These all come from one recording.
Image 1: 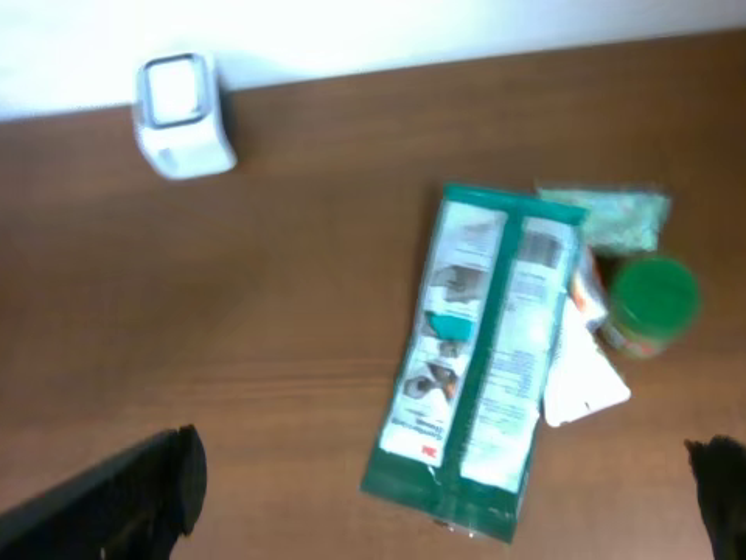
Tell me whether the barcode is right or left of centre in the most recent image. right
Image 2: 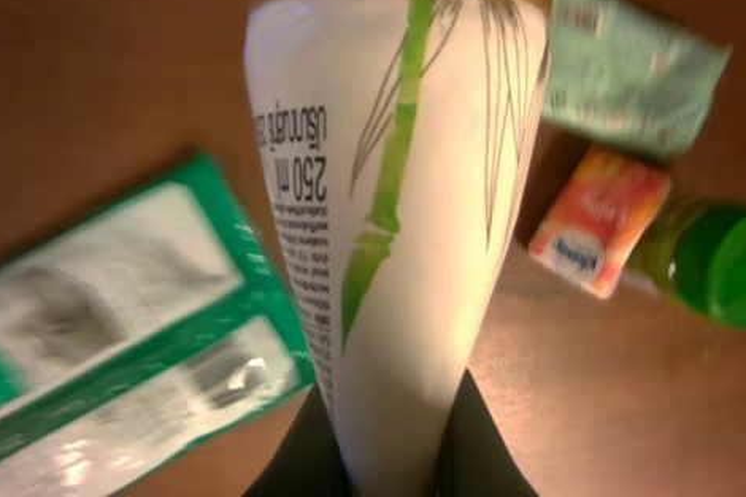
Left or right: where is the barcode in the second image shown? left
